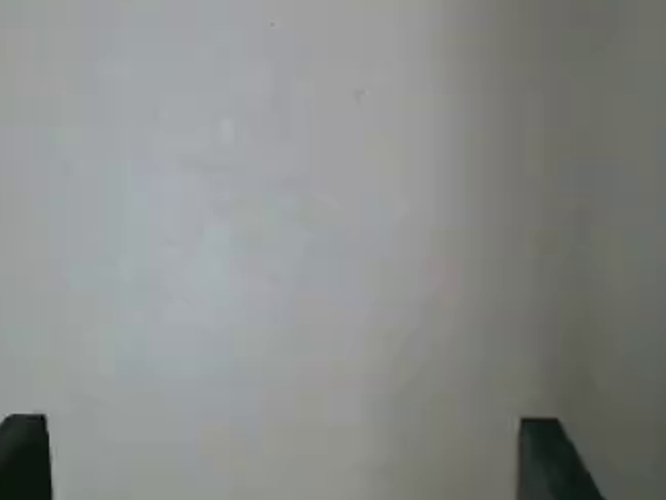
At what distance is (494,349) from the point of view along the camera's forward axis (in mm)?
597

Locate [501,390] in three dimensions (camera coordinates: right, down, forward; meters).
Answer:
(0.125, 0.103, 0.606)

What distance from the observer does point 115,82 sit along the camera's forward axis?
0.55m

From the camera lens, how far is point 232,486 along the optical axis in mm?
640

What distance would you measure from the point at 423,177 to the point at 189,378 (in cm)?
23.3

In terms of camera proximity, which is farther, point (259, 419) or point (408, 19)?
point (259, 419)

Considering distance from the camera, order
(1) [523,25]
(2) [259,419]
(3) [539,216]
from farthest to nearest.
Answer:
(2) [259,419] > (3) [539,216] > (1) [523,25]

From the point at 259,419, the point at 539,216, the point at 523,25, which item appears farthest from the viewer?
the point at 259,419

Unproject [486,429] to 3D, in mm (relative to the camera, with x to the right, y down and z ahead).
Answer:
(116, 134, 616)

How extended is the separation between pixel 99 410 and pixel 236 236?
0.586ft

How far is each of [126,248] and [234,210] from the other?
8.6 centimetres

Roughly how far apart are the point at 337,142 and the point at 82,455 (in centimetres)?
31.9

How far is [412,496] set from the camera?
636 millimetres

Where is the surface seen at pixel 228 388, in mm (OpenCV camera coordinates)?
(-79, 103, 615)

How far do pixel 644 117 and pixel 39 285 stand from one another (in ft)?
1.48

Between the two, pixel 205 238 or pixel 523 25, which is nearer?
pixel 523 25

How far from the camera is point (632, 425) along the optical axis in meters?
0.61

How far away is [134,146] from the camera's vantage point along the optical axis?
0.56 metres

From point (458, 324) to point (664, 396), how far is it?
0.17 metres

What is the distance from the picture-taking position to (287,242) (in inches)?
22.78

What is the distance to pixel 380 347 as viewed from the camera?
0.60m

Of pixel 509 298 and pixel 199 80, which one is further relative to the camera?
pixel 509 298

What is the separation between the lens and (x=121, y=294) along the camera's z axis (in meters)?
0.59
